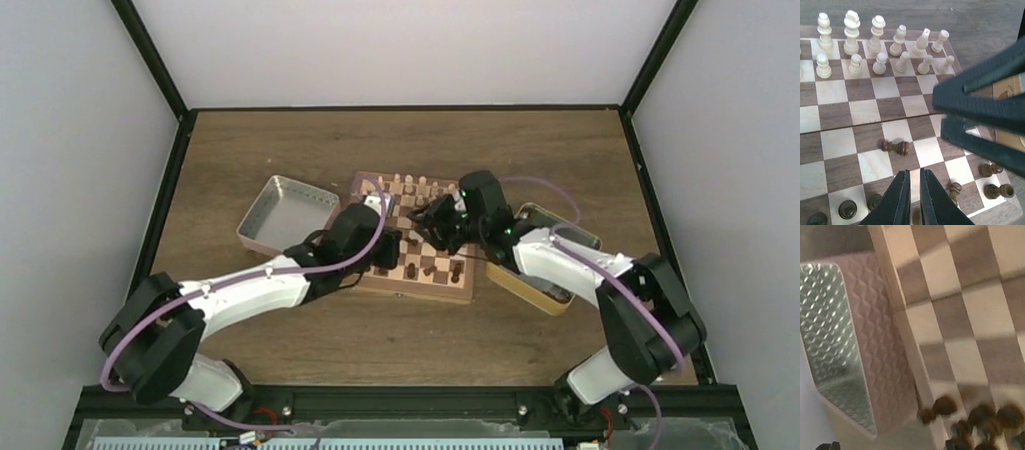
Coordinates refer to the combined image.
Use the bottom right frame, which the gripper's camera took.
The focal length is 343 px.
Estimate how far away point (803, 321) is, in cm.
44.0
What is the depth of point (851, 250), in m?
0.362
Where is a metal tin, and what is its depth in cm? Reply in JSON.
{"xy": [844, 341], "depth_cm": 46.0}
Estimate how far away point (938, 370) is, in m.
0.247
